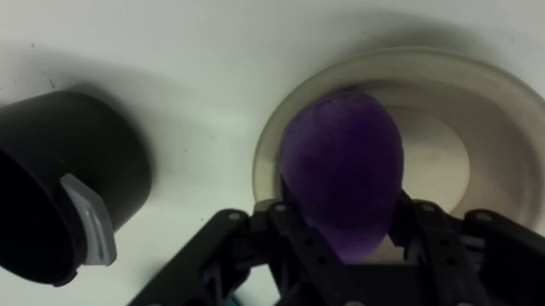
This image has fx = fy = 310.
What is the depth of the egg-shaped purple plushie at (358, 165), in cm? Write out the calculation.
True size ~ 5.3 cm
Edges: (299, 206), (400, 137)
Apparent size = sqrt((400 - 299)**2 + (206 - 137)**2) = 122 px
Distance from the camera = focal length * true size / apparent size = 310 * 5.3 / 122 = 13.5 cm
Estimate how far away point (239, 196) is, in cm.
24.2
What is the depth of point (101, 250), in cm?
18.2
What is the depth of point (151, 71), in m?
0.209
